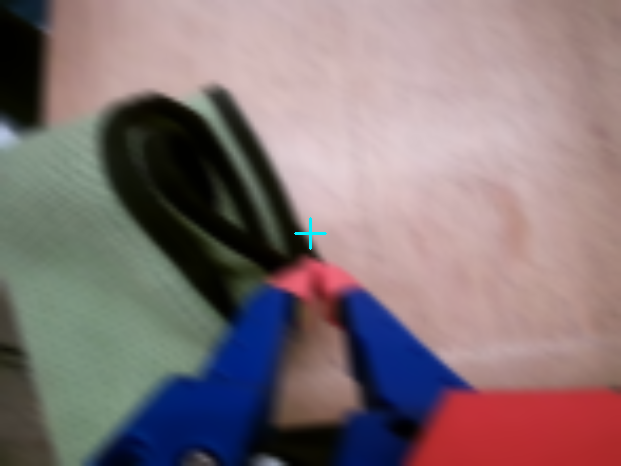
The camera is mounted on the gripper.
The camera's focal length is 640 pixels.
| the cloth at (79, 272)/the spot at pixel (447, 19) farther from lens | the spot at pixel (447, 19) |
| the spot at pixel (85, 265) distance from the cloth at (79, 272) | 0.4 cm |
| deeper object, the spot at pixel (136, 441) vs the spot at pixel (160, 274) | the spot at pixel (160, 274) |
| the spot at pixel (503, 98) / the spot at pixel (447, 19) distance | 4.3 cm |
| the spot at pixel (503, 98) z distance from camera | 25.4 cm |
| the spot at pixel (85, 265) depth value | 19.8 cm |
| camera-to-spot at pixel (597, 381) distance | 21.8 cm |
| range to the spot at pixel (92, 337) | 19.8 cm |
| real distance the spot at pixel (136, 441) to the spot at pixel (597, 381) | 17.8 cm |
